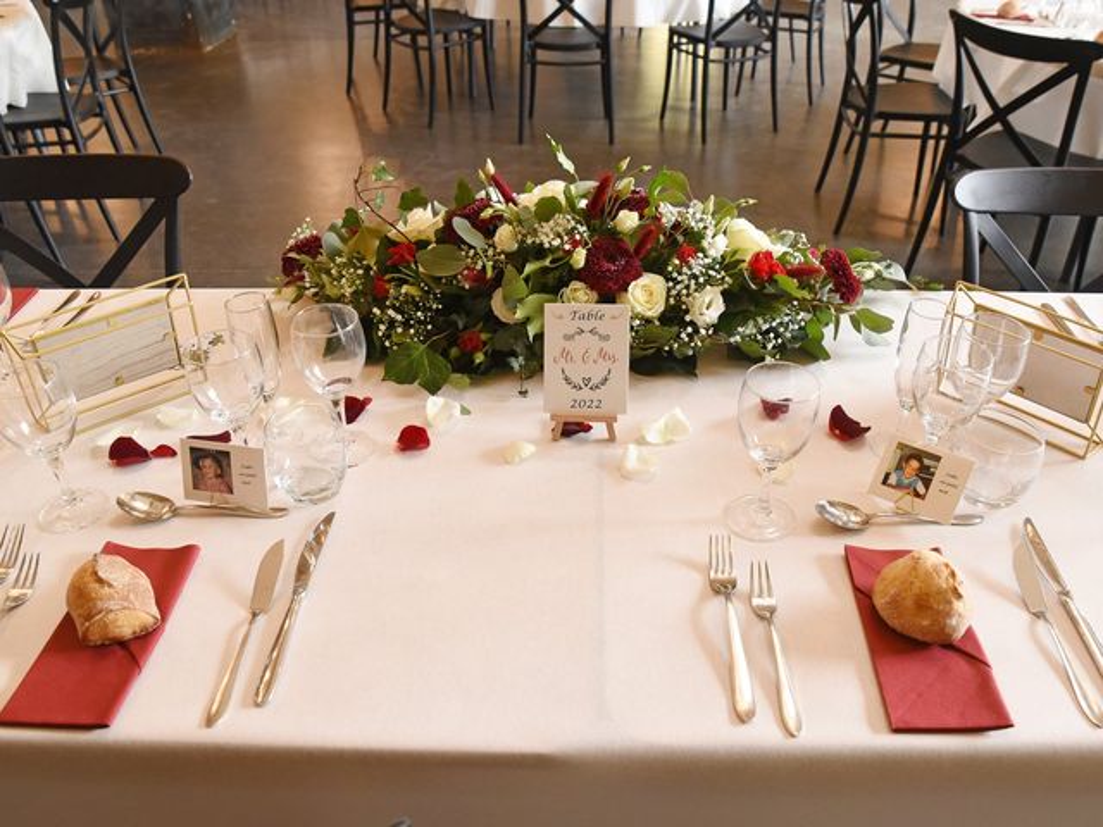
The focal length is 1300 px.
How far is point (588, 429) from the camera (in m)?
1.38
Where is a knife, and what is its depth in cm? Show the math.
Location: (293, 607)
Endpoints: (257, 705), (330, 512)
Size in the image = sqrt((330 - 257)^2 + (705 - 512)^2) = 206 px
Real size: about 18.7 cm
Depth = focal length * real size / size in the image = 1300 * 18.7 / 206 = 118.0 cm
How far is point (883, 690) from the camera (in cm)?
106.7
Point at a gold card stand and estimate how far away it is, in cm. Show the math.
Location: (1048, 367)
Endpoints: (976, 285), (1102, 445)
Size in the image = sqrt((1102 - 976)^2 + (445 - 285)^2) = 204 px
Real size: about 21.1 cm
Depth = focal length * real size / size in the image = 1300 * 21.1 / 204 = 134.5 cm
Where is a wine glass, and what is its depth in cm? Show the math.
Location: (772, 441)
Endpoints: (755, 538), (786, 362)
Size in the image = sqrt((786 - 755)^2 + (538 - 362)^2) = 179 px
Real size: about 16.6 cm
Depth = focal length * real size / size in the image = 1300 * 16.6 / 179 = 120.6 cm
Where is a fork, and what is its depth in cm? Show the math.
Location: (733, 624)
Endpoints: (716, 534), (747, 721)
Size in the image = sqrt((747 - 716)^2 + (721 - 534)^2) = 190 px
Real size: about 16.9 cm
Depth = focal length * real size / size in the image = 1300 * 16.9 / 190 = 115.6 cm
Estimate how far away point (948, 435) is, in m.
1.32
